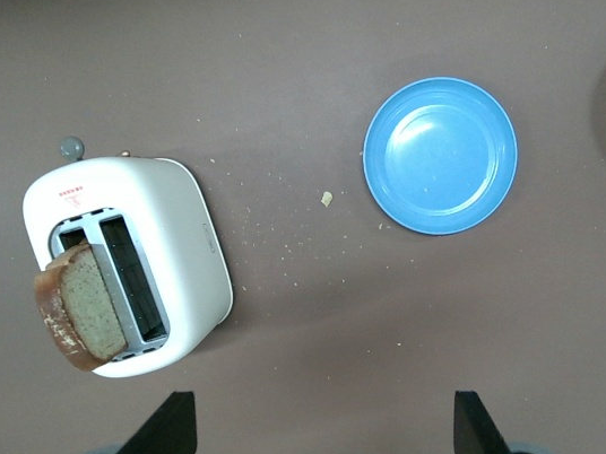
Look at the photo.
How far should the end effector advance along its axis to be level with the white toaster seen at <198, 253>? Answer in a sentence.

The approach-axis offset between the TCP and the white toaster seen at <198, 253> is 13.2 inches.

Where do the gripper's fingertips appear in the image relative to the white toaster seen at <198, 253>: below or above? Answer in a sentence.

The gripper's fingertips appear below the white toaster seen at <198, 253> in the image.

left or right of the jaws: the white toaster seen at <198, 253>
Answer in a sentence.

To reach the white toaster seen at <198, 253>, the hand has to go left.

